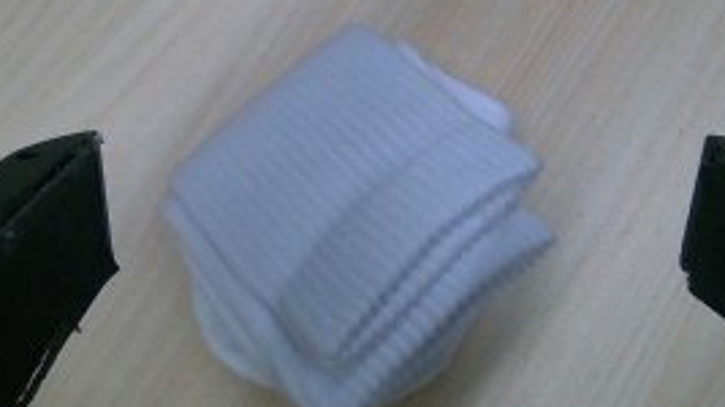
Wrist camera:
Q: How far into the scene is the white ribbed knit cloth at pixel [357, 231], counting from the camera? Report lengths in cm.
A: ~14.0 centimeters
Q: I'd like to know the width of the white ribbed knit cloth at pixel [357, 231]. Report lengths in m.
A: ~0.104 meters
